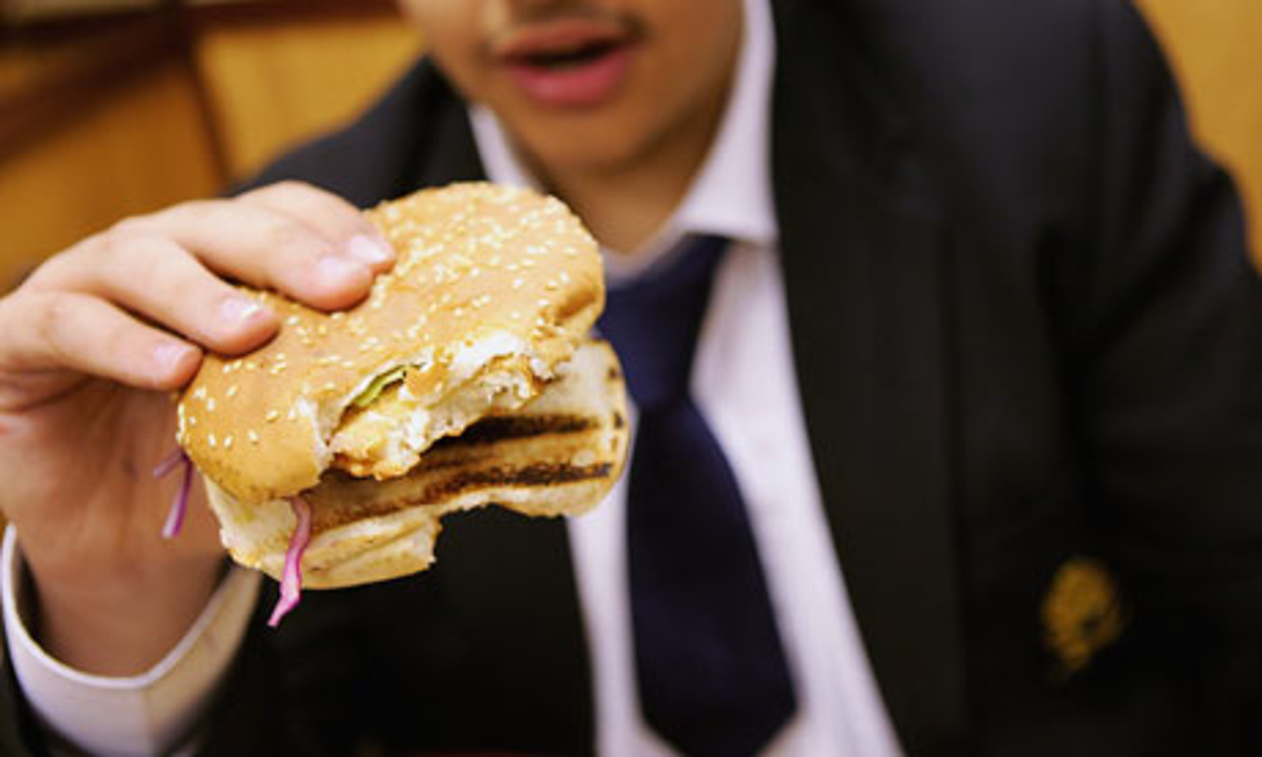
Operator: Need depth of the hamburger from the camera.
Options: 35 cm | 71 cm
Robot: 35 cm
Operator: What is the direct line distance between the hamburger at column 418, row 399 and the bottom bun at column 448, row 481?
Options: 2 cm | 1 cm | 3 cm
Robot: 3 cm
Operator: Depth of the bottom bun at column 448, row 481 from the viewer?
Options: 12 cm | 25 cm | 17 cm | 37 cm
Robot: 37 cm
